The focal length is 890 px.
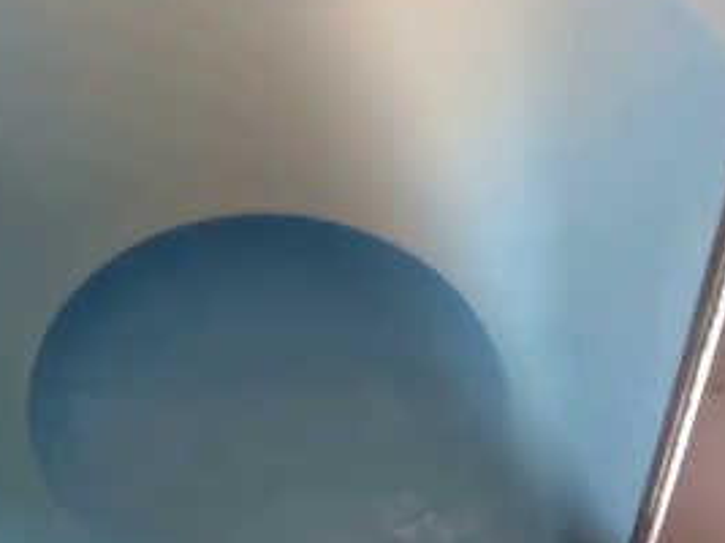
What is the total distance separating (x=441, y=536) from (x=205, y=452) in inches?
0.91

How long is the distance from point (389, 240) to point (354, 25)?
0.65 inches

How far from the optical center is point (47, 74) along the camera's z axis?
63mm

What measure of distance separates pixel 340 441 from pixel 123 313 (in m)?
0.022

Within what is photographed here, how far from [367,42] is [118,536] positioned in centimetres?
4.9

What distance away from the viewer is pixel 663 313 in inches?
2.90

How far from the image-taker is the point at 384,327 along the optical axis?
0.239 feet

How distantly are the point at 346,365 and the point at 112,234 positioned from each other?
0.022 m

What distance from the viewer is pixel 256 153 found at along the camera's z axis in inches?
2.62

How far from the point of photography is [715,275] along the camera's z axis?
7.2 cm

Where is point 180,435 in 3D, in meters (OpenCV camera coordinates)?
(-0.016, 0.014, 0.075)

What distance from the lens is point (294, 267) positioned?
7.0 centimetres

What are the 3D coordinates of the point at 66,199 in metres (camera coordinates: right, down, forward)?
(-0.023, -0.006, 0.067)

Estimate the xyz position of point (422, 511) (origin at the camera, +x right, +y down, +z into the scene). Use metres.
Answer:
(0.005, 0.022, 0.080)

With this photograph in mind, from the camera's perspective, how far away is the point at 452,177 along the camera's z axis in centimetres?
6.8

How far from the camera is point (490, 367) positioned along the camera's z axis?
0.246ft

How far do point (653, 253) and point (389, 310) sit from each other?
0.021m

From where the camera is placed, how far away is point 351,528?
0.080 metres
